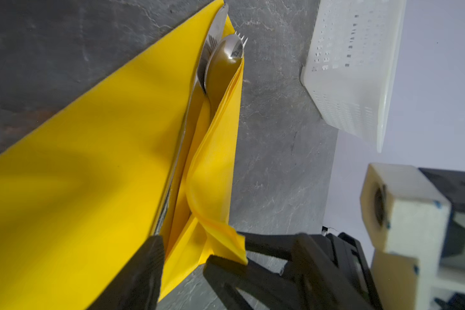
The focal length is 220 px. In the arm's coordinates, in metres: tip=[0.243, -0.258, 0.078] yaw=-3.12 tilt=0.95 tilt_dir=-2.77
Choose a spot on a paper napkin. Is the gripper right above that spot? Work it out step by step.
Paper napkin: at (63, 185)
Where the gripper would land: (139, 202)
Offset right in the image ≈ -0.036 m
Offset up in the image ≈ 0.024 m
Image right, in the arm's axes = (cos(yaw), sin(yaw)) = (cos(-3.12), sin(-3.12)) = (-1.000, -0.022)
Image up, in the arm's axes = (-sin(yaw), cos(yaw)) = (0.022, -1.000)
Move = offset right · image right + offset up · image up = -0.036 · (-1.000, -0.022) + 0.024 · (0.022, -1.000) = (0.037, -0.023) m
Target = tip + move = (0.243, -0.258) + (0.037, -0.023) = (0.280, -0.281) m
Length of the move = √(0.037² + (-0.023)²) = 0.044 m
Lined up (within 0.02 m)? 0.044 ≥ 0.02, so no
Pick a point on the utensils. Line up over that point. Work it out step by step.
Utensils: at (223, 63)
Where the gripper would land: (139, 202)
Offset right in the image ≈ 0.064 m
Offset up in the image ≈ 0.080 m
Image right, in the arm's axes = (cos(yaw), sin(yaw)) = (cos(-3.12), sin(-3.12)) = (-1.000, -0.022)
Image up, in the arm's axes = (-sin(yaw), cos(yaw)) = (0.022, -1.000)
Move = offset right · image right + offset up · image up = 0.064 · (-1.000, -0.022) + 0.080 · (0.022, -1.000) = (-0.062, -0.081) m
Target = tip + move = (0.243, -0.258) + (-0.062, -0.081) = (0.181, -0.339) m
Length of the move = √((-0.062)² + (-0.081)²) = 0.102 m
Lined up before the move (within 0.02 m)? 0.102 ≥ 0.02, so no
